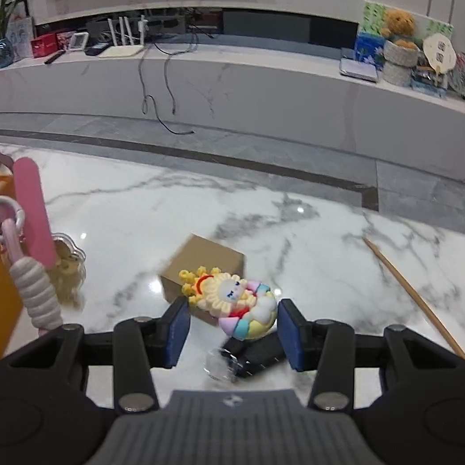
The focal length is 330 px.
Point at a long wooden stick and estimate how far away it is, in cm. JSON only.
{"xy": [411, 291], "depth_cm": 31.9}
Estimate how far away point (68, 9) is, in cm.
135.7
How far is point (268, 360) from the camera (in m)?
0.262
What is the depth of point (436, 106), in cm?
99.9
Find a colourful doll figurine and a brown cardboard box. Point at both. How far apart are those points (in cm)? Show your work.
Colourful doll figurine: at (244, 307), depth ≈ 14.2 cm
Brown cardboard box: at (199, 251), depth ≈ 30.5 cm
Gap in the image plane ≈ 3.8 cm
Depth gap = 30.5 − 14.2 = 16.3 cm
Straight-line distance = √(gap in the image plane² + depth gap²) = √(3.8² + 16.3²) = 16.7 cm
